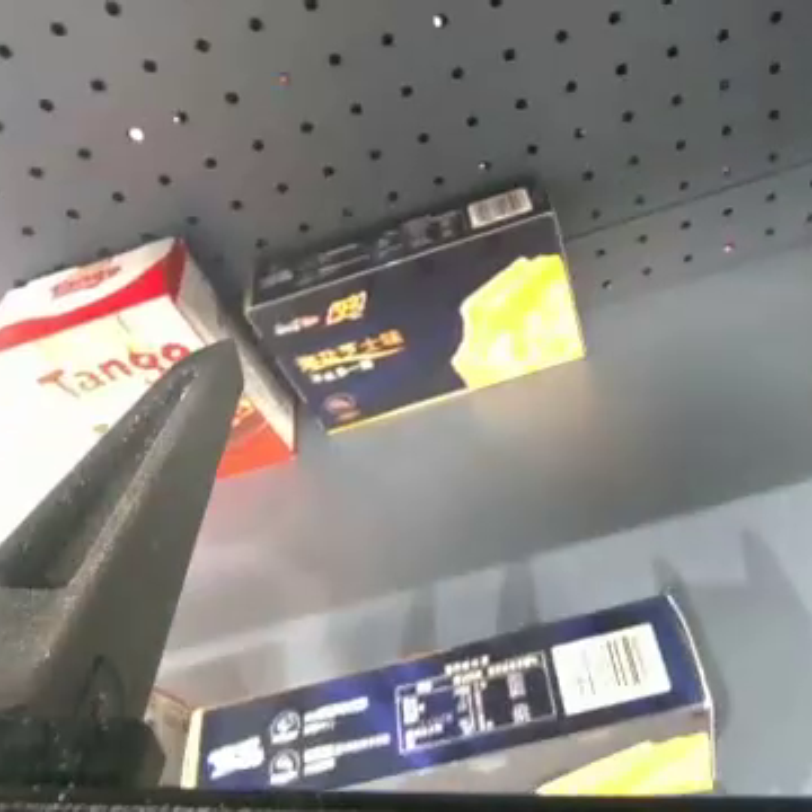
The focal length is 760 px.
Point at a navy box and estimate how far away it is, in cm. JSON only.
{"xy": [562, 709], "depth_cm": 21.2}
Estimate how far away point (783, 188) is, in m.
0.42
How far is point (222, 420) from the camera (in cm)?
12.1
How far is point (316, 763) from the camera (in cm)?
22.0
